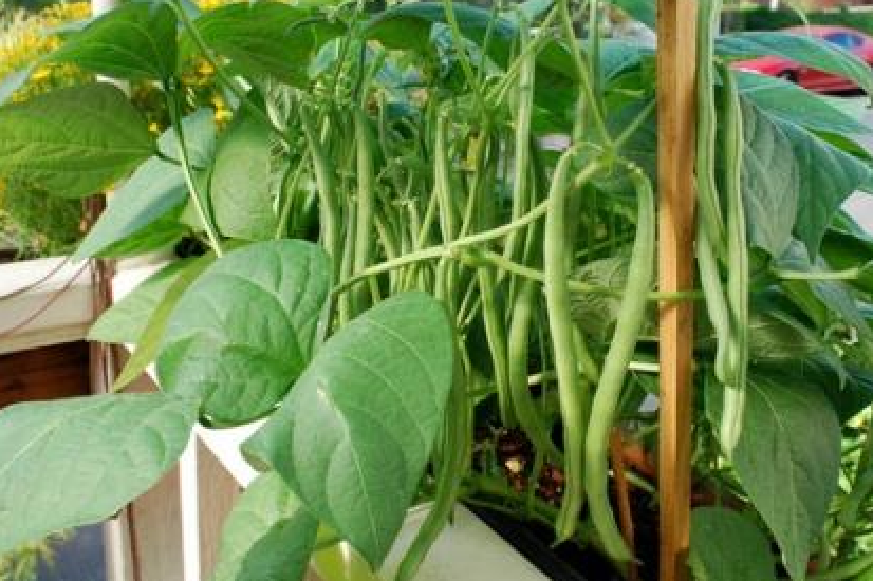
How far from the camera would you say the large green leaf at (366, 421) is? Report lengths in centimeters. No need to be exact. approximately 49cm
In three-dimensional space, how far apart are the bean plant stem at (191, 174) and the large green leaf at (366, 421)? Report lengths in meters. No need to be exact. approximately 0.24m
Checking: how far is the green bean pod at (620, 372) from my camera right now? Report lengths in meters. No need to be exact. approximately 0.55m
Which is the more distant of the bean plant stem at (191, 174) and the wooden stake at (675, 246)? the bean plant stem
